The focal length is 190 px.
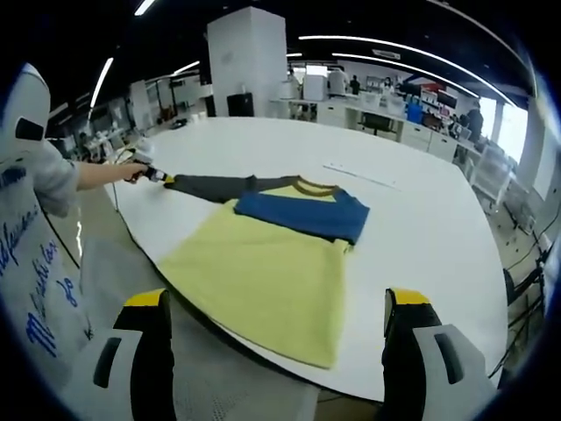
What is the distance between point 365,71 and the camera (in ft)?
15.59

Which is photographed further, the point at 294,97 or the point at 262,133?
the point at 294,97

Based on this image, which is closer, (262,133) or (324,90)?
(262,133)

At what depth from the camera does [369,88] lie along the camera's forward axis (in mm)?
5050

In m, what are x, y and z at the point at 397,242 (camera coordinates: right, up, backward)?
(0.273, -0.072, -0.352)

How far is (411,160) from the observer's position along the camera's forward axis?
0.70m

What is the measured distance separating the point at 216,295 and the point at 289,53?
7446mm

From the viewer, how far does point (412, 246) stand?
1.103 ft

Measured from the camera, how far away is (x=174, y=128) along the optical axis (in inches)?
55.71

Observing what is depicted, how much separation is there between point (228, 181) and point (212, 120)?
119.5 centimetres

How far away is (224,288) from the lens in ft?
0.97

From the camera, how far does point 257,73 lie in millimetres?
2320

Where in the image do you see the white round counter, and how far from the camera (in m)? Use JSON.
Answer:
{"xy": [421, 219], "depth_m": 0.399}

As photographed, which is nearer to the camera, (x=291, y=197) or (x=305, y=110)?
(x=291, y=197)

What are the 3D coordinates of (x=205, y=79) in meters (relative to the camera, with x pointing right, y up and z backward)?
(-1.382, 2.548, -2.744)

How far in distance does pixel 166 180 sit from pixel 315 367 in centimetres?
65.2

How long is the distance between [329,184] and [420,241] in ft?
1.02

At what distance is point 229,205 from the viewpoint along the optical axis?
1.543ft
